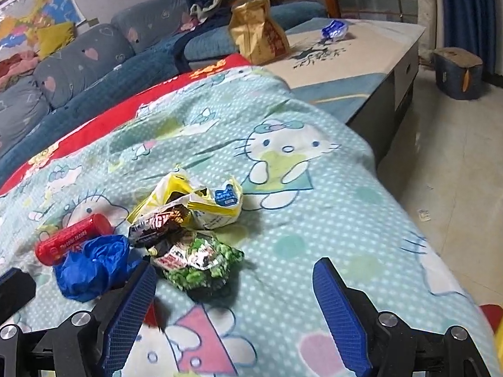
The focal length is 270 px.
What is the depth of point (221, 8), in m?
2.038
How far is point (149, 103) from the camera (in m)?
0.496
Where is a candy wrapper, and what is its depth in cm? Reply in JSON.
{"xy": [197, 264], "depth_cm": 18.3}
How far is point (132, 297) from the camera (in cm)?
9.2
